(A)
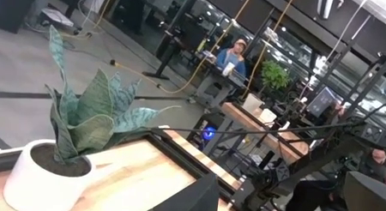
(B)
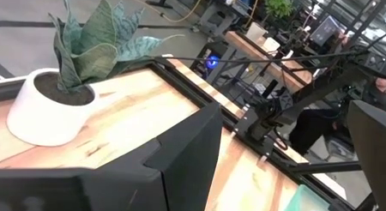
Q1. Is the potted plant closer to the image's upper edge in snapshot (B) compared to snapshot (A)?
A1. Yes.

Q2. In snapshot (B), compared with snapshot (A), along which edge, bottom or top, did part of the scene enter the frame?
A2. Bottom.

